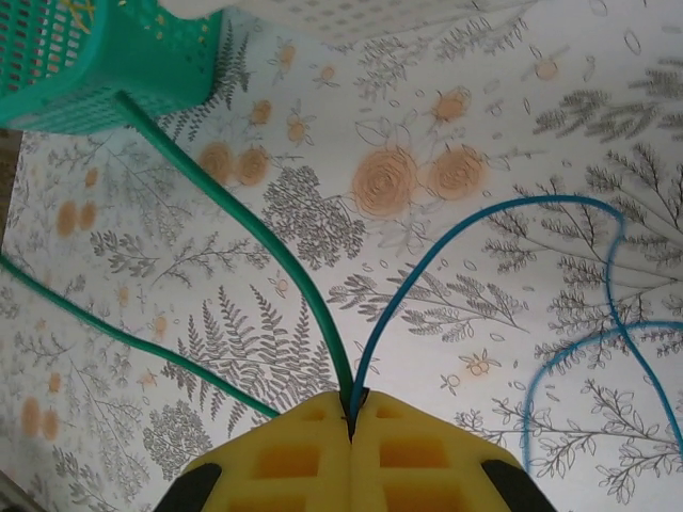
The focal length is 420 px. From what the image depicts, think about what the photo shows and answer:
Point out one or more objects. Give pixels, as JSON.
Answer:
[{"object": "blue cable", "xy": [435, 251]}, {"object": "green cable", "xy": [245, 219]}]

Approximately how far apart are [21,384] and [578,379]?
514mm

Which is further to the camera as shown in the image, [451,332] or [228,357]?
[228,357]

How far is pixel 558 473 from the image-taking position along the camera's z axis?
178 mm

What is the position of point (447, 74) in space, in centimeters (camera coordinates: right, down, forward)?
(5.6, -9.9, 22.7)

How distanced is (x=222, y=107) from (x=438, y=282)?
21.7cm

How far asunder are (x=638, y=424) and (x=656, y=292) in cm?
5.4

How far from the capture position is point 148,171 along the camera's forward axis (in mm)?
359

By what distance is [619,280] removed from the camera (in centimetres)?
17.5

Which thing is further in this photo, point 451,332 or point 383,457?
point 451,332

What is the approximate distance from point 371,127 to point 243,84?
12.2 centimetres

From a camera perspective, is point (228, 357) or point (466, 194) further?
point (228, 357)

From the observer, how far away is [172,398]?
0.310 m

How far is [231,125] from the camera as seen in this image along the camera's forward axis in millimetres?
312

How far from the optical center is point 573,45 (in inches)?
7.69

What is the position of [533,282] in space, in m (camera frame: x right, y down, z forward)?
(0.087, 0.012, 0.193)

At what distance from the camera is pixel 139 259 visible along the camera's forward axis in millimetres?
351

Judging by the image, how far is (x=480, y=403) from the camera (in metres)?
0.198
